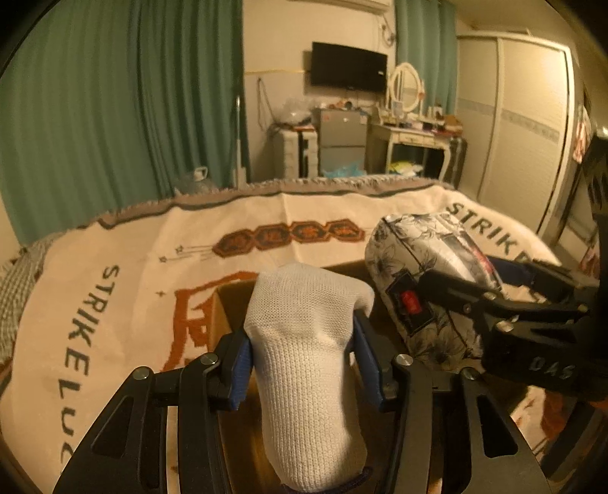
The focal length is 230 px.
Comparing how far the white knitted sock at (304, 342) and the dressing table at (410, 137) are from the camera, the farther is the dressing table.
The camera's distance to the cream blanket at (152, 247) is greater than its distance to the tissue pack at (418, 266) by 0.242 metres.
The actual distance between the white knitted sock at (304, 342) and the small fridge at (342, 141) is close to 1.834 metres.
